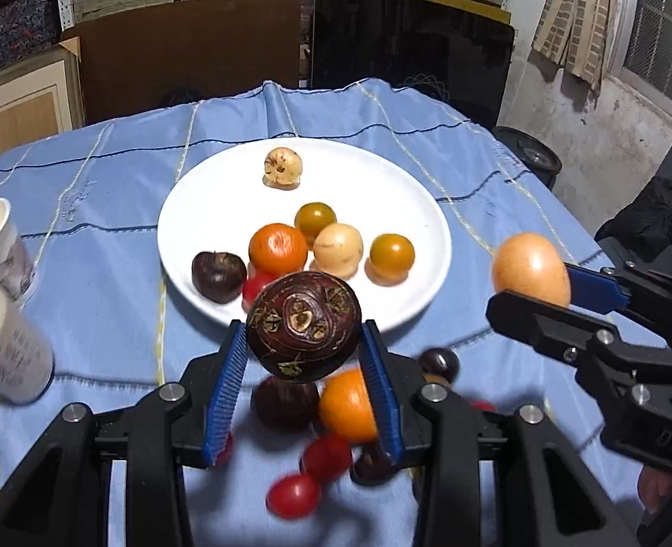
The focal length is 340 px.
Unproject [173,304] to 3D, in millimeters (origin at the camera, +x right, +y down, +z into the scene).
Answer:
(-128, 26, 242)

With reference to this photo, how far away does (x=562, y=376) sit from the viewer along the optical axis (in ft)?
0.80

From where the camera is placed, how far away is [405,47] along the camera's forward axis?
105.8cm

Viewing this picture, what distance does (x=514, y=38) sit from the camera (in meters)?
1.12

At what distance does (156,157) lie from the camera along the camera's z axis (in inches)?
14.57

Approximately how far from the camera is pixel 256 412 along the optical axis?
0.19 meters

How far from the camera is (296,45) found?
3.341 ft

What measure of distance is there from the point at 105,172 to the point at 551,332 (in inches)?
18.33

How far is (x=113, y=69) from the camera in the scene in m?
0.81

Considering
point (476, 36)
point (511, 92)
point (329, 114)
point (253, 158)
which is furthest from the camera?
point (511, 92)

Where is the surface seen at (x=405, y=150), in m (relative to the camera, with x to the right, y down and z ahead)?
(0.102, -0.172, 0.446)

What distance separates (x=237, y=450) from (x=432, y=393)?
0.516 ft

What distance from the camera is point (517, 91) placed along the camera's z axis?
4.356 ft

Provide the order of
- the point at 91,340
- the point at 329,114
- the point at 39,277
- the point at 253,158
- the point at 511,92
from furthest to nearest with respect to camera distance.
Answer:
1. the point at 511,92
2. the point at 329,114
3. the point at 253,158
4. the point at 39,277
5. the point at 91,340

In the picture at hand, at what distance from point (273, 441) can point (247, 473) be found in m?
0.03

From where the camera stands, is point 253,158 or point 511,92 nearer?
point 253,158

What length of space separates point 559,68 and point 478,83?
0.42 m

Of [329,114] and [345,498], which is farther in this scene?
[329,114]

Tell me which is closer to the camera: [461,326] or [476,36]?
[461,326]

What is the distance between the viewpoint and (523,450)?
59mm

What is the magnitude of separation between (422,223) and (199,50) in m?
1.09

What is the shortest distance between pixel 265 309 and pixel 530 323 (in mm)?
96

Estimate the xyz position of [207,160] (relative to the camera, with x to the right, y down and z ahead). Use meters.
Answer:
(-0.131, -0.115, 0.311)
